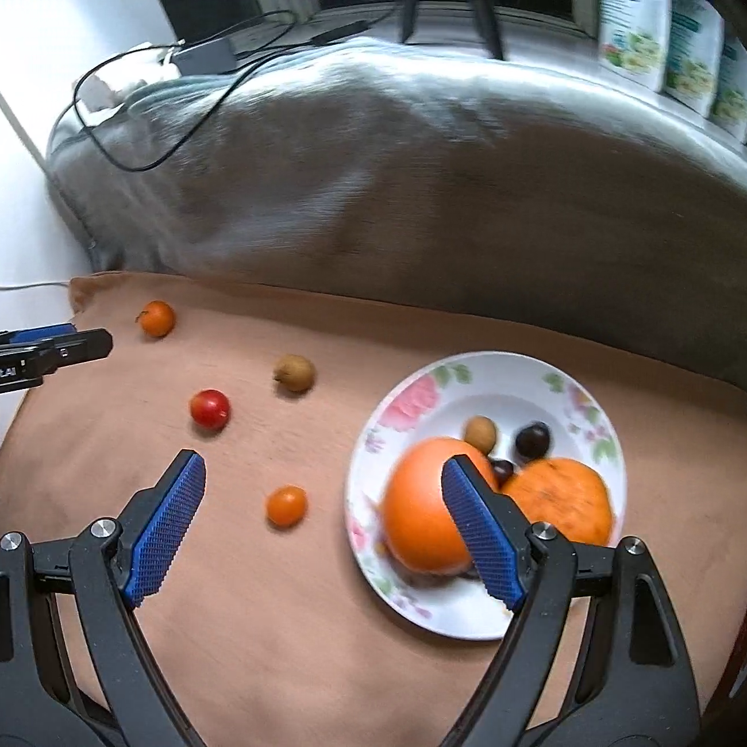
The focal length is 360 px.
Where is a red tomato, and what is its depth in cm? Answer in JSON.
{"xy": [211, 411], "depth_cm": 25.4}
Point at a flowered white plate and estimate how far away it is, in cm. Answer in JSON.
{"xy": [508, 387], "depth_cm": 21.1}
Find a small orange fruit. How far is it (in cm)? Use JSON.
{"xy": [157, 317], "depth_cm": 31.9}
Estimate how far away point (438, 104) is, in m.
0.129
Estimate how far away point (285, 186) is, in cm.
20.6
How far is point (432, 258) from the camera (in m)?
0.206
